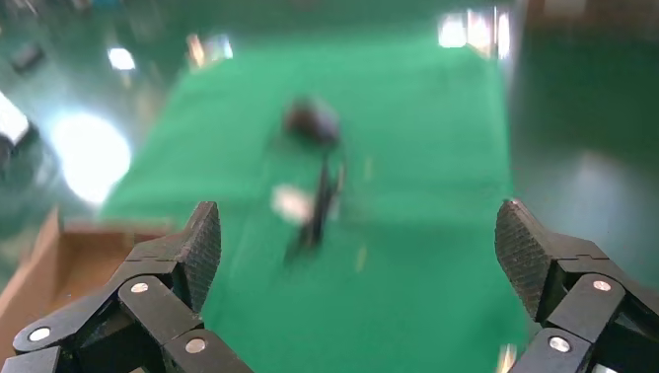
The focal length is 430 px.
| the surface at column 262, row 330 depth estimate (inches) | 18 |
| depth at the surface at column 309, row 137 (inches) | 24 |
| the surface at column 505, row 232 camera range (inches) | 6 |
